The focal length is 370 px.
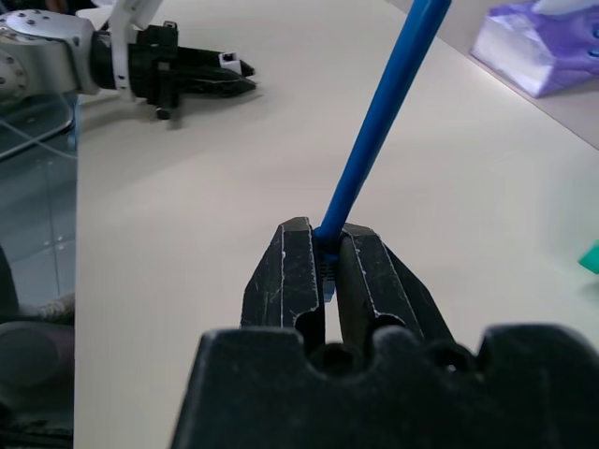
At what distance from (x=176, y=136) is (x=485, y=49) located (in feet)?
1.043

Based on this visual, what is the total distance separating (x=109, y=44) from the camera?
322 mm

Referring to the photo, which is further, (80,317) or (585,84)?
(585,84)

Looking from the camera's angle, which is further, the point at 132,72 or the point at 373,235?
the point at 132,72

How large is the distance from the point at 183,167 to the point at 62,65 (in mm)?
144

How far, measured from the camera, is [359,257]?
0.078 meters

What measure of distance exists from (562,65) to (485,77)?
7.1 cm

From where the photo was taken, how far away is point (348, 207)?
0.084 metres

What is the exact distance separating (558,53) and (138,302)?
377 mm

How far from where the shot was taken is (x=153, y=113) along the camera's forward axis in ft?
1.197

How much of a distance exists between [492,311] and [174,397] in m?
0.177

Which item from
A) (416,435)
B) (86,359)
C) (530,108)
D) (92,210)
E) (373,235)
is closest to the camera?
(416,435)

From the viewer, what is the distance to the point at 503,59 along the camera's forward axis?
1.154 feet

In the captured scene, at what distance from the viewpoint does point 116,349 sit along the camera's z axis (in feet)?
0.665

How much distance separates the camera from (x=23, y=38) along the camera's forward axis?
0.299 meters

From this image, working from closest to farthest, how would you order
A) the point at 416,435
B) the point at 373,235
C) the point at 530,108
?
the point at 416,435, the point at 373,235, the point at 530,108

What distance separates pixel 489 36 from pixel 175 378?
400mm

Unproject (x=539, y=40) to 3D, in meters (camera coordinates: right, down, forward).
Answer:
(0.208, -0.156, 0.309)

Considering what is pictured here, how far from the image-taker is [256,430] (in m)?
0.046

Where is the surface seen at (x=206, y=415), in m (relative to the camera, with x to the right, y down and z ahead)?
(-0.011, 0.025, 0.047)

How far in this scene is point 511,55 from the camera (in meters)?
0.340

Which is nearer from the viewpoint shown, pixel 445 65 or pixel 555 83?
pixel 555 83

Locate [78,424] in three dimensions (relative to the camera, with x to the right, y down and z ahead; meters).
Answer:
(-0.106, 0.098, 0.179)
